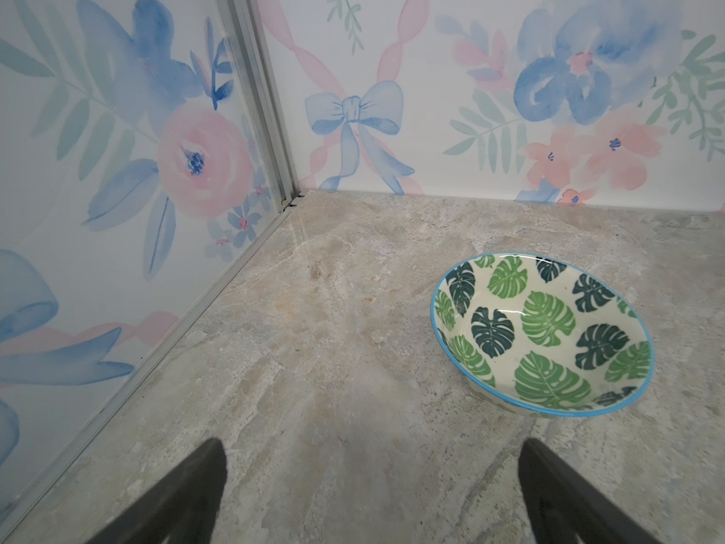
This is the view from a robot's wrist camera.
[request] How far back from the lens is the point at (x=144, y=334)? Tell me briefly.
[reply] 0.327 m from the camera.
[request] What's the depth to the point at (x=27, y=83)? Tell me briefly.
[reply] Around 0.227 m.
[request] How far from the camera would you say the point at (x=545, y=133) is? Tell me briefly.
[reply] Approximately 0.373 m.
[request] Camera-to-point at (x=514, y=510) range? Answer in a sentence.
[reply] The depth is 0.159 m.
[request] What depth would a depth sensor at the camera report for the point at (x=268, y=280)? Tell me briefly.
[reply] 0.325 m, roughly.
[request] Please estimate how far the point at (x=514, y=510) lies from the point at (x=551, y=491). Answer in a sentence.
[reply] They're about 0.111 m apart.
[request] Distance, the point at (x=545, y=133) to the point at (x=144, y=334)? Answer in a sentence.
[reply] It comes to 0.508 m.
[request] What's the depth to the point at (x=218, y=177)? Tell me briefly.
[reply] Depth: 0.402 m.
